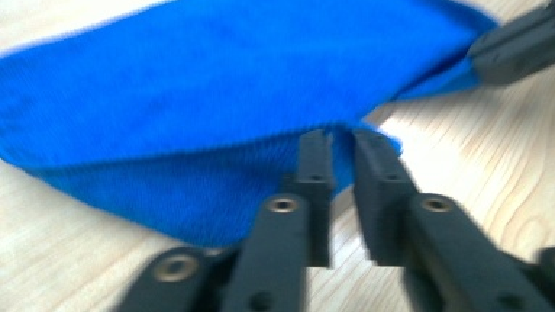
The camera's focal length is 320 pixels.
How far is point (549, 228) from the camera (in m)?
0.147
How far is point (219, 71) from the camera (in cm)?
20.3
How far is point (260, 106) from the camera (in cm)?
18.4
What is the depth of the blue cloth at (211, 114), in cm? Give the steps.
Actual size ~ 29.6 cm
Endpoints: (39, 177), (485, 16)
Apparent size = sqrt((485 - 39)**2 + (177 - 16)**2) = 474 px
Distance = focal length * actual size / apparent size = 320 * 29.6 / 474 = 20.0 cm
